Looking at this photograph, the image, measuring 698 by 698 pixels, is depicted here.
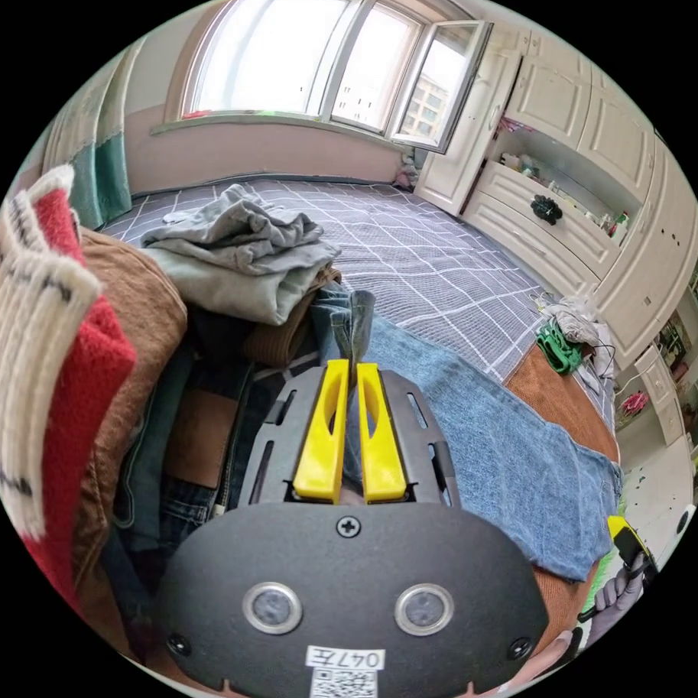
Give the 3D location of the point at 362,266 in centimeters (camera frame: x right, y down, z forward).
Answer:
(6.5, -39.9, 100.3)

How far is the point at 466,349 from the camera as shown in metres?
0.797

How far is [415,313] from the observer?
0.848 meters

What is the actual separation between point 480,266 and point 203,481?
211.4 cm

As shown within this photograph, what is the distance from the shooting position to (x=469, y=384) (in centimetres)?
64.8

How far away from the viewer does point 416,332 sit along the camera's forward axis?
0.762 metres

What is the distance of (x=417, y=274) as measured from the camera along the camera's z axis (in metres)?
1.132

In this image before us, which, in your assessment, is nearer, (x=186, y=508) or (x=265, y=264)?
(x=186, y=508)

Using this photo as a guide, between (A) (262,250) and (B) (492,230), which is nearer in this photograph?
(A) (262,250)

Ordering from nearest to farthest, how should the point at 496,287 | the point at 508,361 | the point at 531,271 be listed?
the point at 508,361 → the point at 496,287 → the point at 531,271

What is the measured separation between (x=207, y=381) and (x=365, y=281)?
72.5 cm

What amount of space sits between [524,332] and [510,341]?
0.257 m

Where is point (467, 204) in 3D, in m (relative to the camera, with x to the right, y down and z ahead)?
(1.578, -1.975, 2.286)

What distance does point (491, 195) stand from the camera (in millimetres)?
1951

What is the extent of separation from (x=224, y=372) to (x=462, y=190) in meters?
3.254

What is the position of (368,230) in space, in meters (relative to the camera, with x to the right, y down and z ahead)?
(0.132, -0.836, 1.398)

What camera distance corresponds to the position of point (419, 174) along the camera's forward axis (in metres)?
2.607

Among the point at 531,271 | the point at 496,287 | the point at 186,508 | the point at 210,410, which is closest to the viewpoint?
the point at 186,508

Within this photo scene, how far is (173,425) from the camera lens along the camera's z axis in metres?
0.304

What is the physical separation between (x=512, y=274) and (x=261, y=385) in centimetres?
247.2

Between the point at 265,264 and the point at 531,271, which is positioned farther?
the point at 531,271

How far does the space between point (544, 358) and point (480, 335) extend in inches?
21.33

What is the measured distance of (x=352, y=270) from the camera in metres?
0.950
